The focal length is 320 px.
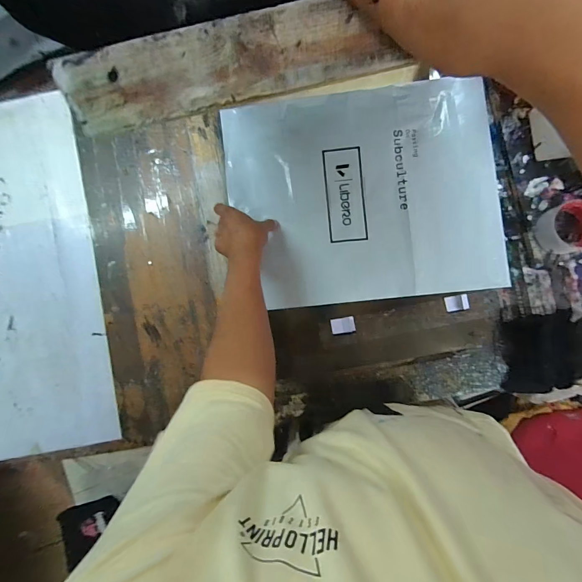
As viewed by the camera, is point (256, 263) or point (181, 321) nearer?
point (256, 263)

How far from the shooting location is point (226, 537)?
0.689 feet

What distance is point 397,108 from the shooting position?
62.0cm

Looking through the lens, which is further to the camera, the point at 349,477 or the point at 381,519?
the point at 349,477

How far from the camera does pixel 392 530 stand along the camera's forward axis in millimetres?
216

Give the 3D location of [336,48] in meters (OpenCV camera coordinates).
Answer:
(0.025, -0.131, 0.174)

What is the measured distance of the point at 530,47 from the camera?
13.9cm

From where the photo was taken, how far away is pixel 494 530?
218 mm

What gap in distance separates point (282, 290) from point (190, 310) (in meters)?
0.188

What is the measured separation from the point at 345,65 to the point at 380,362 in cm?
51.1

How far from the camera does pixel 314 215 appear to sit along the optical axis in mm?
622

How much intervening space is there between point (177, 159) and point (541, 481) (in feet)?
2.383

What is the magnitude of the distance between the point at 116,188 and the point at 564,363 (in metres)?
0.898

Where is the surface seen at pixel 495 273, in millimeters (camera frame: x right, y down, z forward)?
(376, -33, 592)

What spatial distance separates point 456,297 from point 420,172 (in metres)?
0.245

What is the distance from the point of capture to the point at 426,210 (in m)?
0.604

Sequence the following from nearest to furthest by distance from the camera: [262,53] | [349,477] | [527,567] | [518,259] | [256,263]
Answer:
[262,53]
[527,567]
[349,477]
[256,263]
[518,259]

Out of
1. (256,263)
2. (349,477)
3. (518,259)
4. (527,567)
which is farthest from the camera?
(518,259)

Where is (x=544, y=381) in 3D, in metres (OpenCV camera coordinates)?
(0.440, 0.158, 0.558)

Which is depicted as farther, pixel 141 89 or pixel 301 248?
pixel 301 248

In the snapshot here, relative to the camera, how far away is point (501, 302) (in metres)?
0.594

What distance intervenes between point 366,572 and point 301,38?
303 mm

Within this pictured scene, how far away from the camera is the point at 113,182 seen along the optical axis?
0.661 metres
